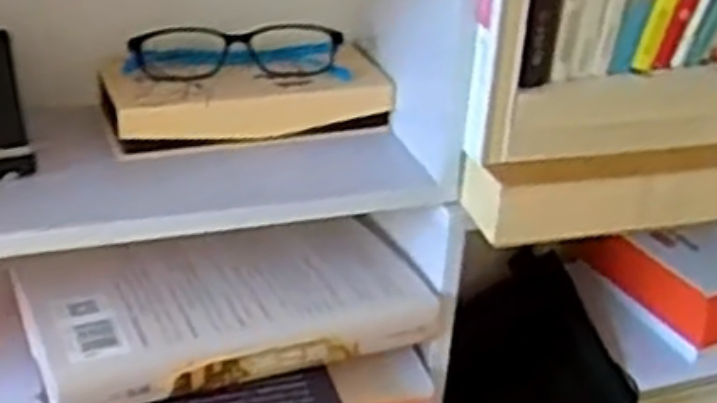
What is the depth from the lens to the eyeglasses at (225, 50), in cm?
66.7
